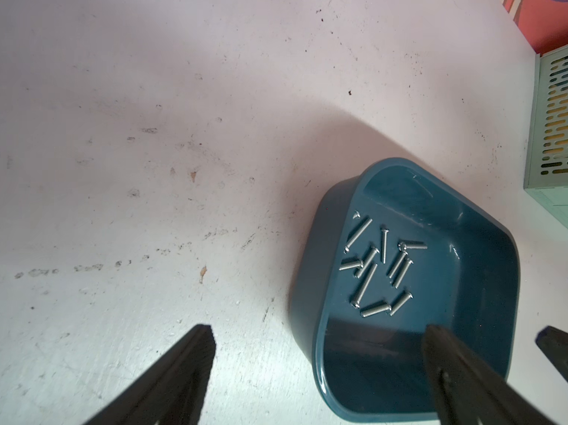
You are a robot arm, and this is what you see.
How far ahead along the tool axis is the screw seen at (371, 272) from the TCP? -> 0.124 meters
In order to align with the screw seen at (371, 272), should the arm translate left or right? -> Right
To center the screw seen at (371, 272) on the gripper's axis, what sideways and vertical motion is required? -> 0.054 meters right, then 0.082 meters down
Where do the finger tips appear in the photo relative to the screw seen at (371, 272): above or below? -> Below
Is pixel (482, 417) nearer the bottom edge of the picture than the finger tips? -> Yes
